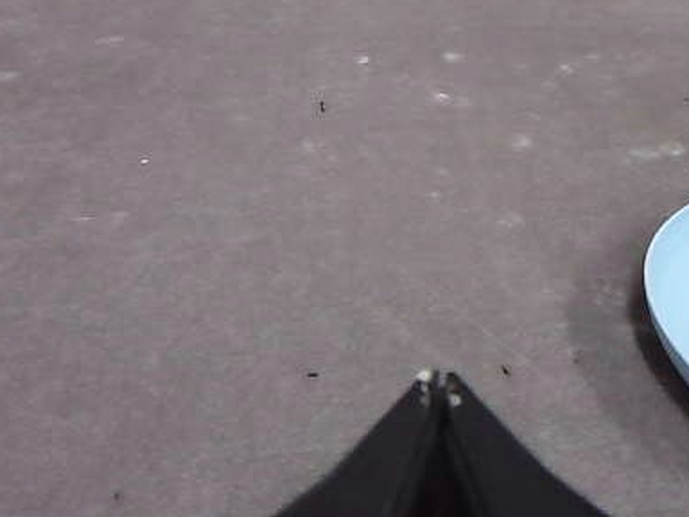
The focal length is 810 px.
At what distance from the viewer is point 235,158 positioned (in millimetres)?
457

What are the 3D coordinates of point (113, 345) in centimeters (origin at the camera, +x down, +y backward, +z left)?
(3.3, -32.9, 8.8)

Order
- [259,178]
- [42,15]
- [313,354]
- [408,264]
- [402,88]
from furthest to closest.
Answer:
[42,15] > [402,88] > [259,178] > [408,264] > [313,354]

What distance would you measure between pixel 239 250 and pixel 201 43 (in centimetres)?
28.1

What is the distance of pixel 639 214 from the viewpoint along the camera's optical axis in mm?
389

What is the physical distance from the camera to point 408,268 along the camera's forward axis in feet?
1.183

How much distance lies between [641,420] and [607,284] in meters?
0.081

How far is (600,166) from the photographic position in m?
0.431

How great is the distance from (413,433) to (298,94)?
44.2 centimetres

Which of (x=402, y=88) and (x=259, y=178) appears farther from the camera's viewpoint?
(x=402, y=88)

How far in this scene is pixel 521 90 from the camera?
1.701 ft

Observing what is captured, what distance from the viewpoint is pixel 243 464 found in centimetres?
27.5

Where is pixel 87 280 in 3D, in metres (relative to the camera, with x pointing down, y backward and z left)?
(0.009, -0.366, 0.109)

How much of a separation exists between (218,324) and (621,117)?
0.932ft

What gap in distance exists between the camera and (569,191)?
16.14 inches

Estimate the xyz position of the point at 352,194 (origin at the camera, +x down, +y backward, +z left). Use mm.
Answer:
(-33, -416, -4)

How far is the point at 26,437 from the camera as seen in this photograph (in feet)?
0.962

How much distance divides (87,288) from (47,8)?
413 millimetres

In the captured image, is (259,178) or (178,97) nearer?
(259,178)

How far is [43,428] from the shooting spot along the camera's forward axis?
0.296 meters

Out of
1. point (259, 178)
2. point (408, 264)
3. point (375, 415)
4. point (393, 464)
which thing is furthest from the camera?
point (259, 178)

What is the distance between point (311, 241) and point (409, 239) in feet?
0.151

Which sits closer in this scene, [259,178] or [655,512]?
[655,512]
